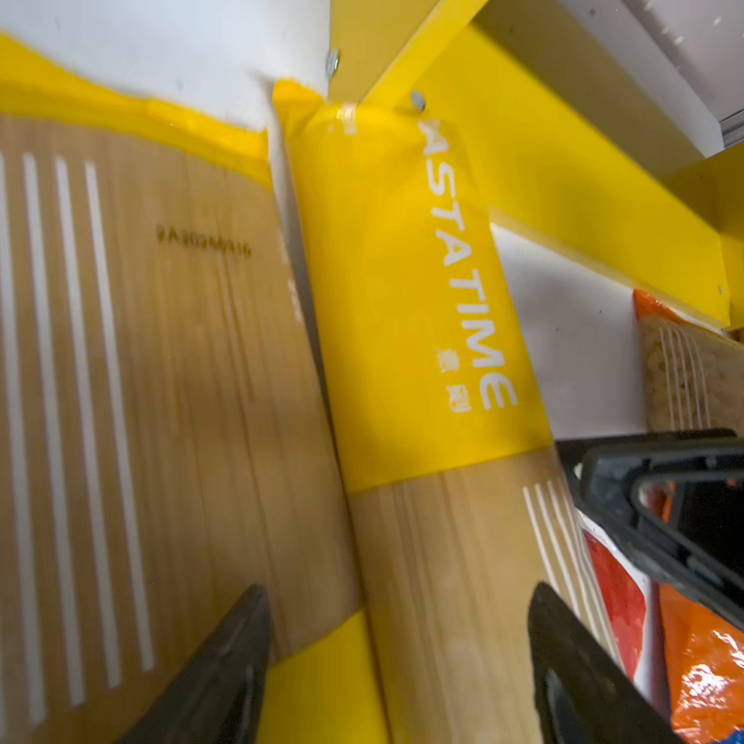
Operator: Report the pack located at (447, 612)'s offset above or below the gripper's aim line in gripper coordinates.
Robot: down: 2.2 cm
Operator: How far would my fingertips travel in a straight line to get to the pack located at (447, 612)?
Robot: approximately 2.9 cm
